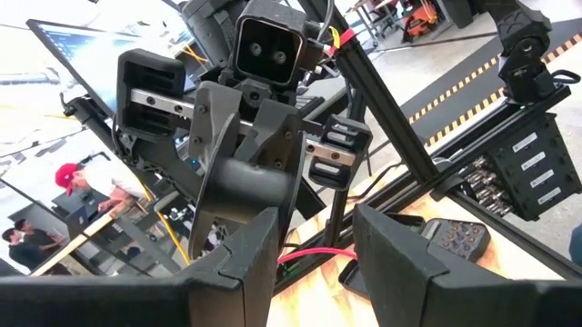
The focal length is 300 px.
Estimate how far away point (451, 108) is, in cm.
223.6
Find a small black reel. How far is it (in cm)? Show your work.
Pixel: (245, 187)
Edge pixels: (202, 182), (294, 209)
Apparent size = sqrt((294 - 202)**2 + (209 - 182)**2) = 96 px
Real size ~ 3.8 cm
Depth = focal length * real size / apparent size = 300 * 3.8 / 96 = 11.9 cm
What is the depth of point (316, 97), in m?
0.968
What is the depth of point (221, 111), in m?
0.187
